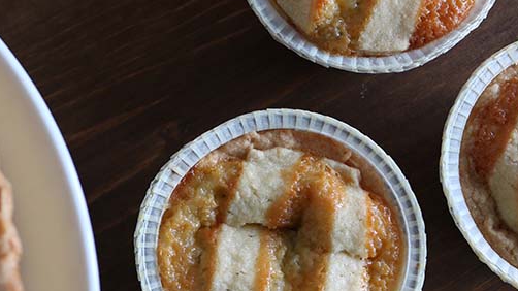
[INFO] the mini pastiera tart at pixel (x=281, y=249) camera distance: 44.3 cm
